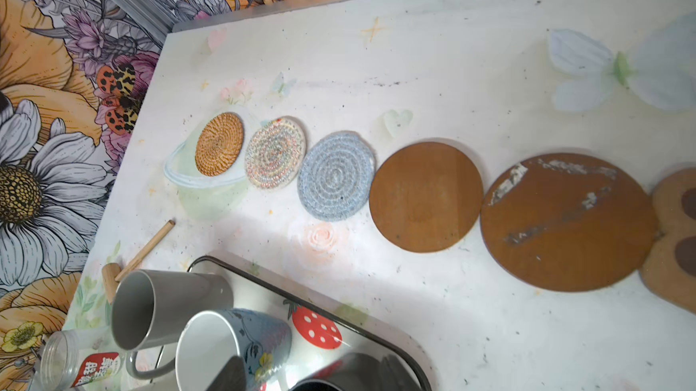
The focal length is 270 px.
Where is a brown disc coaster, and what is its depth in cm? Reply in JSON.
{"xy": [219, 142], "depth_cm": 45.4}
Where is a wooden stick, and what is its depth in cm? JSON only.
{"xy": [161, 234], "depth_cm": 46.9}
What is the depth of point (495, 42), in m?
0.286
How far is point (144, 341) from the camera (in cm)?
27.3
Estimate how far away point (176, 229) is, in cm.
46.7
